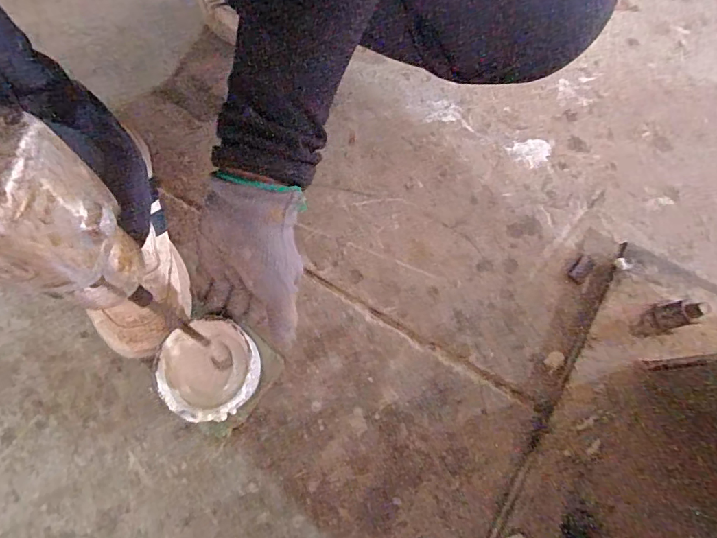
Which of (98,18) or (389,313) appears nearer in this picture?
(389,313)

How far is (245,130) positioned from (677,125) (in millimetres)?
472

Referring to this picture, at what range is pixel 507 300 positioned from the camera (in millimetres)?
439

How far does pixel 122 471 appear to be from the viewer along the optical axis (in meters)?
0.372

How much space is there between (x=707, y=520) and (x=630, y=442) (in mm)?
64

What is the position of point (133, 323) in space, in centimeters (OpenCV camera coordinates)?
(-19.3, 4.7, 36.6)

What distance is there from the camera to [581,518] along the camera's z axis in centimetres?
37.2

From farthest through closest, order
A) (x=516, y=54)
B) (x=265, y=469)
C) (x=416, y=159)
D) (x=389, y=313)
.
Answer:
(x=416, y=159), (x=389, y=313), (x=265, y=469), (x=516, y=54)

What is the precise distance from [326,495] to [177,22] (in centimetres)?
52.6

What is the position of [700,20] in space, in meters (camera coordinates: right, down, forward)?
(0.381, -0.279, 0.547)

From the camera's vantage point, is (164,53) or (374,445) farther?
(164,53)

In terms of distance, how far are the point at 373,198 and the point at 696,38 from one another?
413 mm

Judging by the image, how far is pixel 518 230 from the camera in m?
0.462

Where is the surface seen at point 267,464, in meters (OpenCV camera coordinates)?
(-0.079, 0.169, 0.384)

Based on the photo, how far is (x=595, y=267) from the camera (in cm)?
44.6

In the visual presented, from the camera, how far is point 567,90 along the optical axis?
509mm

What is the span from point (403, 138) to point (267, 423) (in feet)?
1.036

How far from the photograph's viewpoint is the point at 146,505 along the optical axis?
14.37 inches

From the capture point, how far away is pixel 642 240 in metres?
0.463

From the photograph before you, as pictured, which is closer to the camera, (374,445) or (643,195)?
(374,445)

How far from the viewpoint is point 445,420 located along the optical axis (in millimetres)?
406

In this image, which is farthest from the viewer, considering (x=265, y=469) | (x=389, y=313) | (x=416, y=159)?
(x=416, y=159)

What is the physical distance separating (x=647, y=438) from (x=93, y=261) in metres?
0.423
